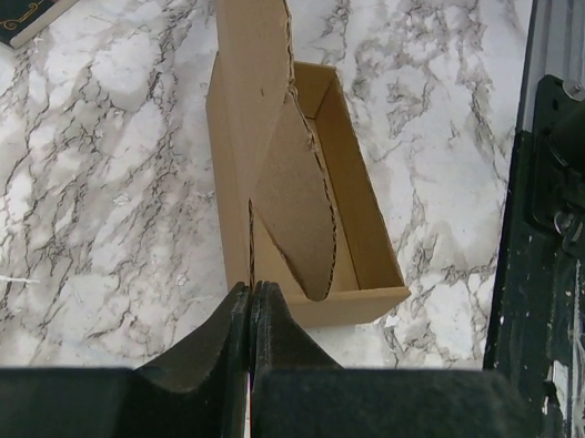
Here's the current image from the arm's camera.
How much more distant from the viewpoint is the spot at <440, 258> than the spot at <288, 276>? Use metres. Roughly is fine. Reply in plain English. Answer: The distance from the camera to the spot at <440, 258> exceeds that to the spot at <288, 276> by 0.06 meters.
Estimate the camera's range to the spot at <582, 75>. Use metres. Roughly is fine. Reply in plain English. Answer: The z-distance from the camera to the spot at <582, 75> is 0.51 meters.
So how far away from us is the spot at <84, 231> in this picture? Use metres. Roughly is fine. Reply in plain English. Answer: The depth of the spot at <84, 231> is 0.27 meters.
